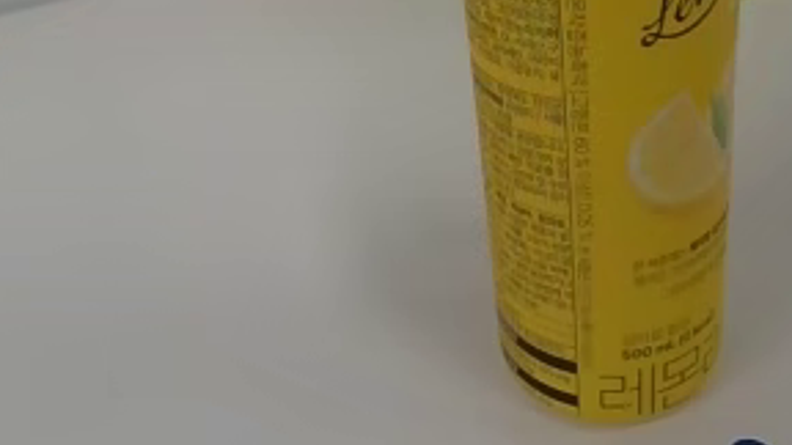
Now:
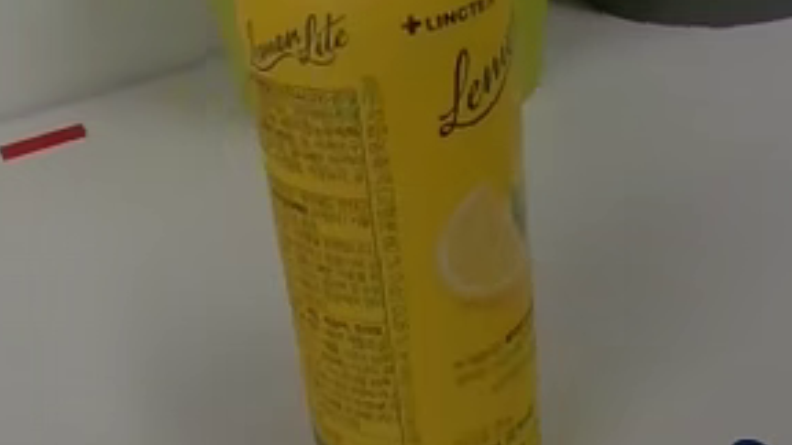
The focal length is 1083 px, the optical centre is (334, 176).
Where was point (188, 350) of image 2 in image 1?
[394, 202]
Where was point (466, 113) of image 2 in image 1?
[672, 25]
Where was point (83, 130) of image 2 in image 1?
out of view
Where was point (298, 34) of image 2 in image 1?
out of view
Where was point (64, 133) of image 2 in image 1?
out of view
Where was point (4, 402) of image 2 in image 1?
[222, 228]
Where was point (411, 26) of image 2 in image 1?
out of view
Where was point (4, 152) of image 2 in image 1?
out of view
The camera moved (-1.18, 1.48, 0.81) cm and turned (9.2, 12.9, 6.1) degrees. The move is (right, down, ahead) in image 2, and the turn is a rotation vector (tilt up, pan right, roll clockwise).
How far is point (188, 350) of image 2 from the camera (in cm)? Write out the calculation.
In image 1: (394, 202)
Lens distortion: small
Corrected for the turn = (394, 202) rotated by (-9.2, -12.9, -6.1) degrees = (159, 387)
Shift in y = 387 - 350 = 37 px
Pixels from centre = 387 - 176 = 211 px
Depth = (focal length × move down - pixels from centre × move ahead) / shift = (1083 × 1.48 - 211 × 0.81) / 37 = (1602.84 - 170.91) / 37 = 1431.93 / 37 = 38.7 cm
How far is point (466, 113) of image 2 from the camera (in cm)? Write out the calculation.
In image 1: (672, 25)
Lens distortion: small
Corrected for the turn = (672, 25) rotated by (-9.2, -12.9, -6.1) degrees = (408, 182)
Shift in y = 182 - 113 = 69 px
Pixels from centre = 182 - 176 = 6 px
Depth = (focal length × move down - pixels from centre × move ahead) / shift = (1083 × 1.48 - 6 × 0.81) / 69 = (1602.84 - 4.86) / 69 = 1597.98 / 69 = 23.2 cm
